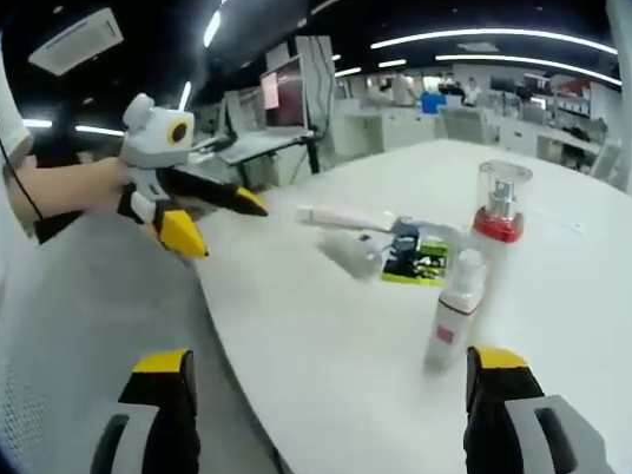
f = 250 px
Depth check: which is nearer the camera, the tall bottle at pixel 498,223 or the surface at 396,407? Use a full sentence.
From the camera's viewpoint, the closer of the tall bottle at pixel 498,223 and the surface at 396,407 is the tall bottle at pixel 498,223.
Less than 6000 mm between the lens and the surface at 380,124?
Yes
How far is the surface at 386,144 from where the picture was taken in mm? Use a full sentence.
The camera sees the surface at 386,144 at a depth of 2958 mm.
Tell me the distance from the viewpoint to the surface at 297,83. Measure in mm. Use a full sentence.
The range from the camera to the surface at 297,83 is 636 mm.
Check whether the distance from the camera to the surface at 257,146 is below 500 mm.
No
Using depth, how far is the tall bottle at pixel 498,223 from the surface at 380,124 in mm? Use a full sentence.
The tall bottle at pixel 498,223 and the surface at 380,124 sit about 3283 mm from each other.
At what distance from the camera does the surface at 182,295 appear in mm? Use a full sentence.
The camera's distance to the surface at 182,295 comes out to 336 mm.
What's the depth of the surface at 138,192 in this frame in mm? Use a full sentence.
The surface at 138,192 appears at a camera distance of 196 mm.
